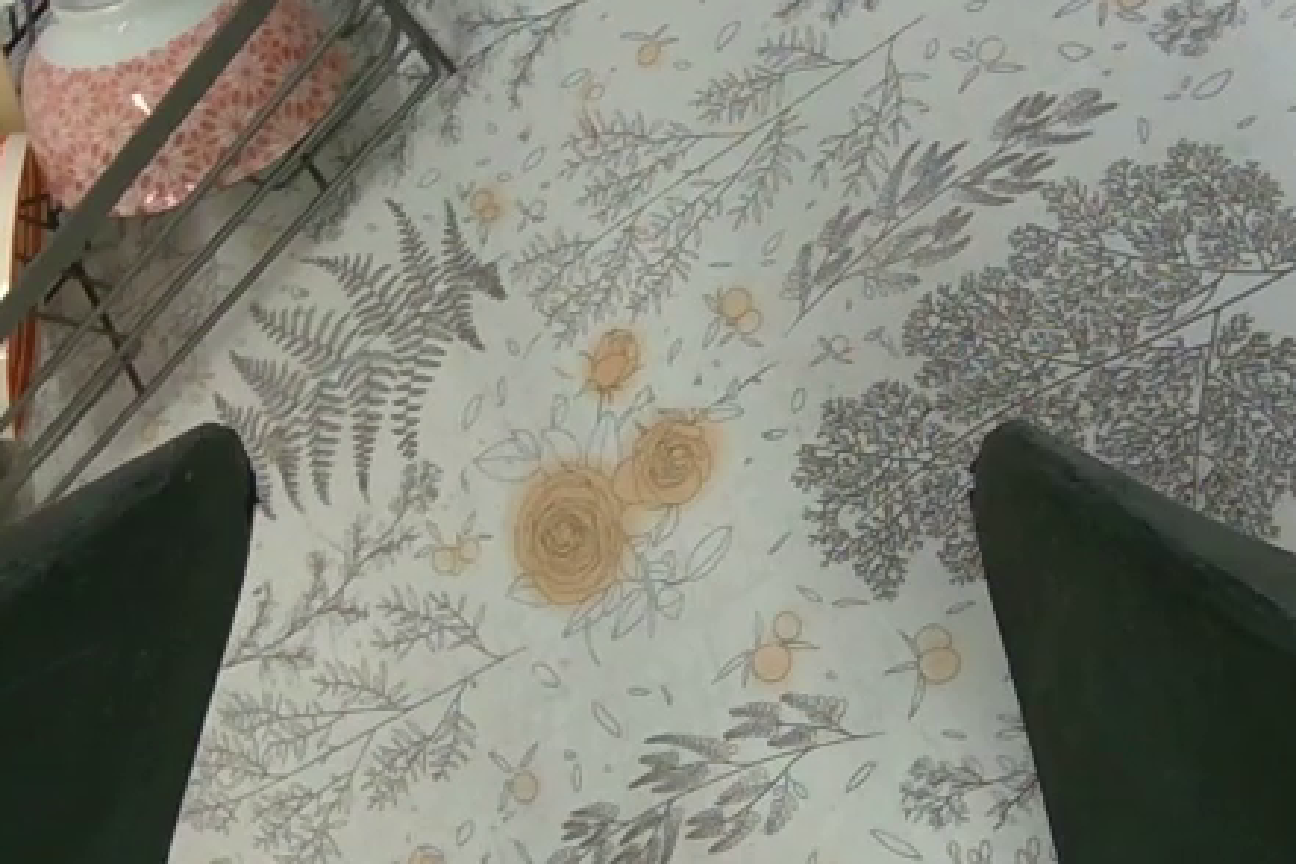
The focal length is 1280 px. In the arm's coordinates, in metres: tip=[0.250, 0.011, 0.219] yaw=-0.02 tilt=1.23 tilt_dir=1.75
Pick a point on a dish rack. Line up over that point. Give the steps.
Dish rack: pixel (89, 398)
Spot straight below the gripper: (1026, 582)
Offset right in the image ≈ -0.344 m
Offset up in the image ≈ 0.083 m
Image right, in the arm's axes = (cos(yaw), sin(yaw)) = (cos(-0.02), sin(-0.02)) = (1.000, -0.020)
Image up, in the arm's axes = (-sin(yaw), cos(yaw)) = (0.020, 1.000)
Move = offset right × image right + offset up × image up = -0.344 × (1.000, -0.020) + 0.083 × (0.020, 1.000) = (-0.342, 0.090) m
New position = tip + move = (0.250, 0.011) + (-0.342, 0.090) = (-0.092, 0.101) m
Length of the move = √((-0.342)² + 0.090²) = 0.354 m
Already lined up (within 0.02 m)? 0.354 ≥ 0.02, so no
